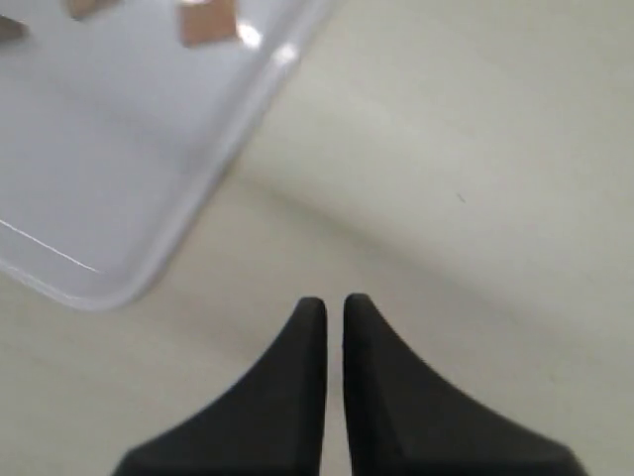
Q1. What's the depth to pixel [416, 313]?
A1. Approximately 9.5 inches.

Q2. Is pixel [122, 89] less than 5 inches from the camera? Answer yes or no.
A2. No.

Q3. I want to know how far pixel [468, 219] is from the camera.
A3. Approximately 9.2 inches.

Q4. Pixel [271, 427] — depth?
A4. Approximately 2.5 inches.

